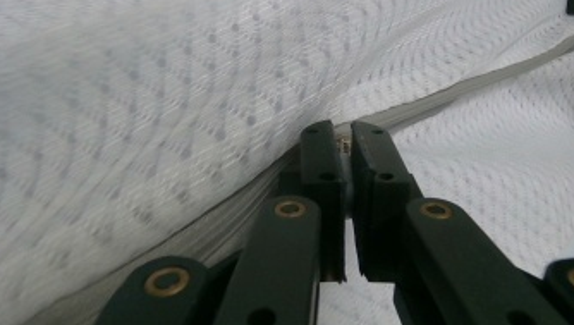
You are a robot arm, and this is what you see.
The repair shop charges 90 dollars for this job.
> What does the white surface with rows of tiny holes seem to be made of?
It seems to be made of mesh fabric.
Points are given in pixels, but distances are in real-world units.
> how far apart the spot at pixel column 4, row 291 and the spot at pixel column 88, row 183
About 25 millimeters
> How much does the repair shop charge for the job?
90 dollars
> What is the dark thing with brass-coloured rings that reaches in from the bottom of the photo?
A gripper
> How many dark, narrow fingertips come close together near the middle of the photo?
There are two fingertips near the middle.
